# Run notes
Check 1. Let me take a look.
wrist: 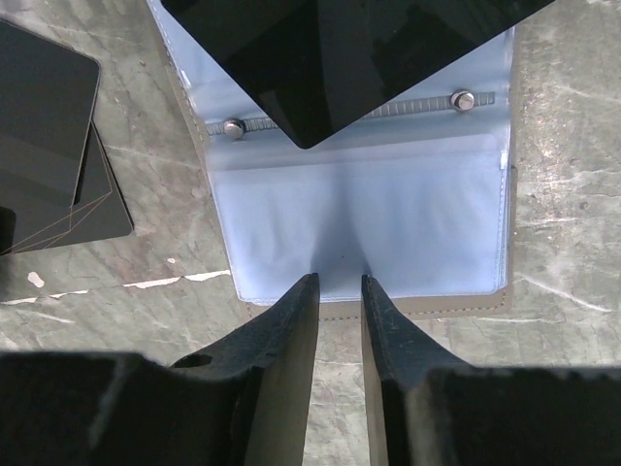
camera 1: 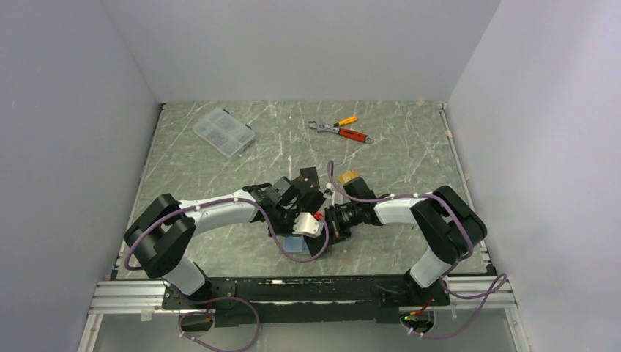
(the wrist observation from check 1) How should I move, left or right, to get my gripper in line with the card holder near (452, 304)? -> right
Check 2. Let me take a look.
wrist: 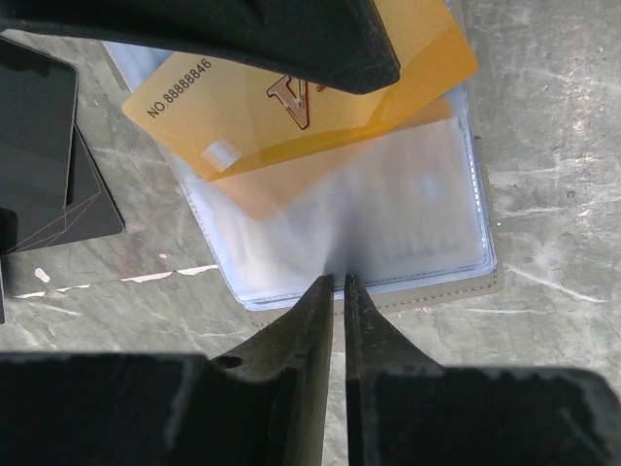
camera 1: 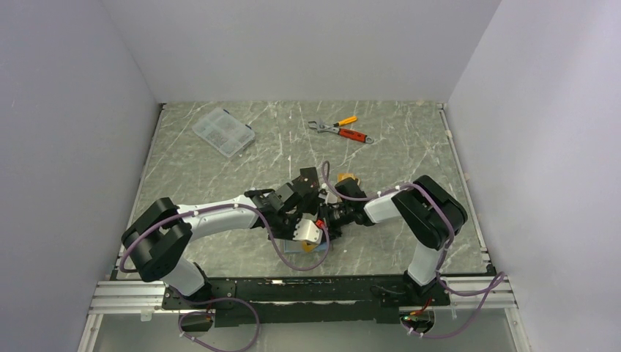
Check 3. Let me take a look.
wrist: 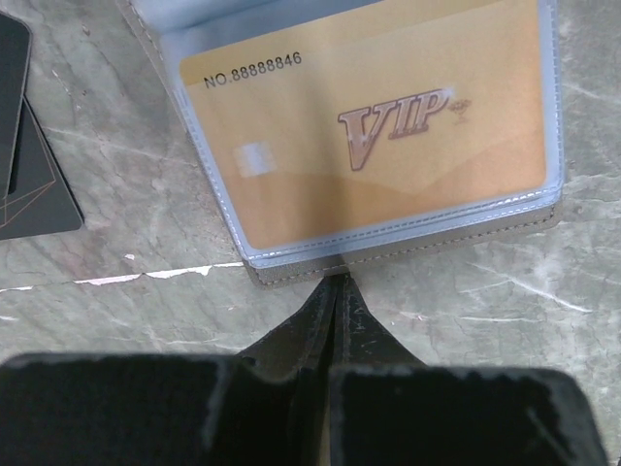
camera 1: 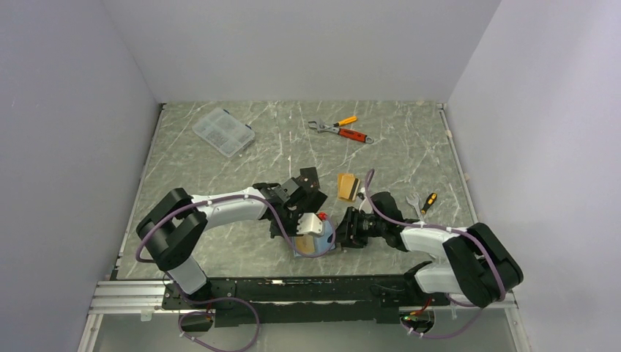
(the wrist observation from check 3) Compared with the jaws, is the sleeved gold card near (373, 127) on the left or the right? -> right
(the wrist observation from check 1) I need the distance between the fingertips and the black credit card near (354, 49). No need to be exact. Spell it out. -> eight centimetres
